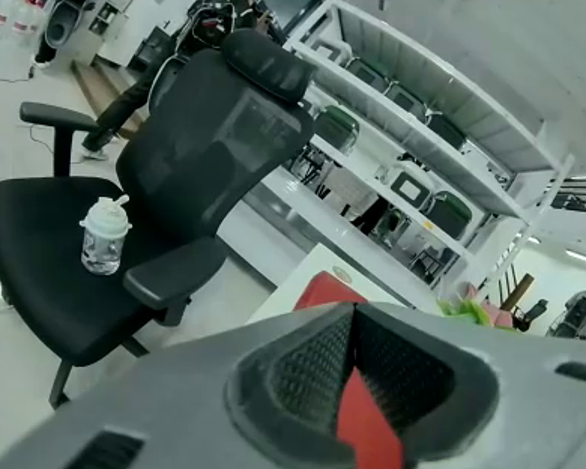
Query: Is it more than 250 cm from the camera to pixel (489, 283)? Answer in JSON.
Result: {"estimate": false}
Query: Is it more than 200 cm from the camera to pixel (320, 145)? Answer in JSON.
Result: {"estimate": false}
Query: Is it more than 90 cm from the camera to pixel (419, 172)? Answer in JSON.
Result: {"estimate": true}
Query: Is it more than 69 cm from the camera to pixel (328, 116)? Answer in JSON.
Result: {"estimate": true}
